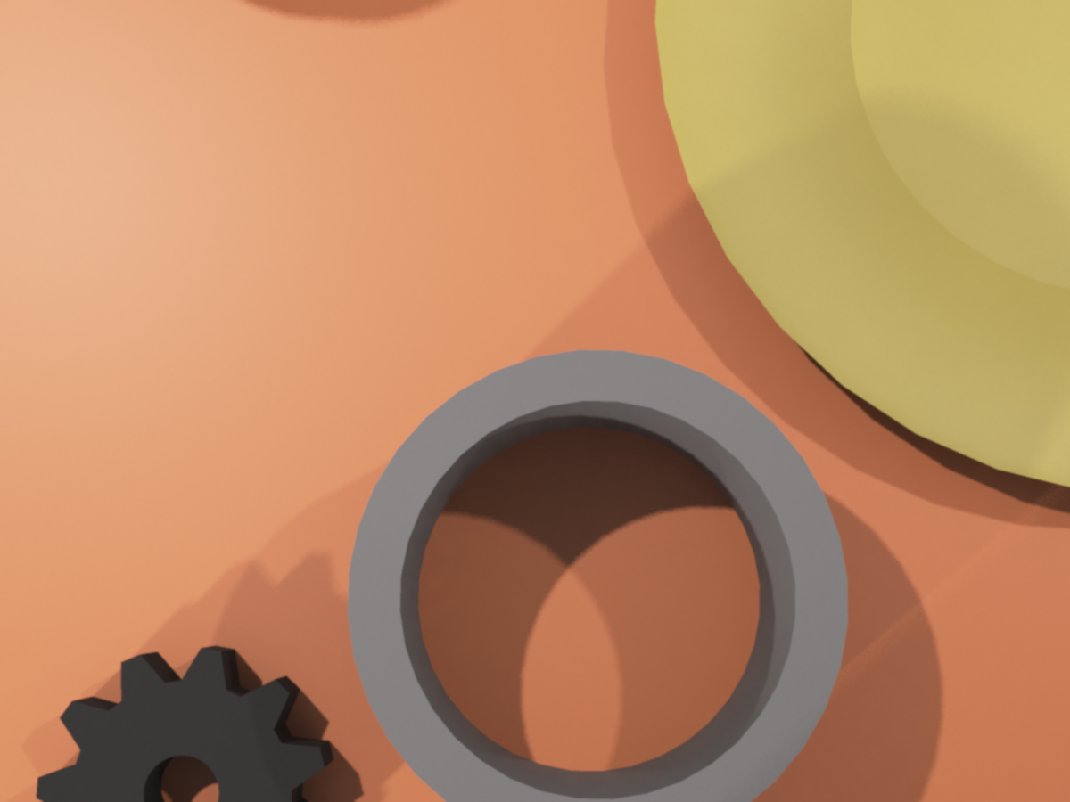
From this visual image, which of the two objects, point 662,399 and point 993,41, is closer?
point 662,399

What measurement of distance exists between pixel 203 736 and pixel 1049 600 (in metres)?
0.187

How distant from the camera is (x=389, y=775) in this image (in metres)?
0.343

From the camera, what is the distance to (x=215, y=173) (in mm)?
360

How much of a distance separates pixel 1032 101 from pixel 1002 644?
12.4 cm

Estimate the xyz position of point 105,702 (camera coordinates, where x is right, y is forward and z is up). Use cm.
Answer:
(-9.3, 34.1, -6.6)

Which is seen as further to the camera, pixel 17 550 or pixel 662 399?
pixel 17 550

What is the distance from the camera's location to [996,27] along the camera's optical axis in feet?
1.182

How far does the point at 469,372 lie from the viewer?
1.162ft

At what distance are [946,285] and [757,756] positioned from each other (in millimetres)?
117

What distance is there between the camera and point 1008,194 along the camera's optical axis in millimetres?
355

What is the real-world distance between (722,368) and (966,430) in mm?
55

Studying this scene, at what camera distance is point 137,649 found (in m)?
0.347

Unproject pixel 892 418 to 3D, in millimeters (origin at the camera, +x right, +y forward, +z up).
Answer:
(80, 353, -4)

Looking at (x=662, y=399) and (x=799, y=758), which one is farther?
(x=799, y=758)

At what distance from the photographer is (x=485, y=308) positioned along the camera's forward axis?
0.356 m

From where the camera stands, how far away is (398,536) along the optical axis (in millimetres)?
302

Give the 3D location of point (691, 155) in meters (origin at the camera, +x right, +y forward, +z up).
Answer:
(0.034, 0.344, 0.054)

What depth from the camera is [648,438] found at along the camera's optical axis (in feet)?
1.156

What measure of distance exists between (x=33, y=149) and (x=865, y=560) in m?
0.211

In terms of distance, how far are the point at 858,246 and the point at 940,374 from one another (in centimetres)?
3.4
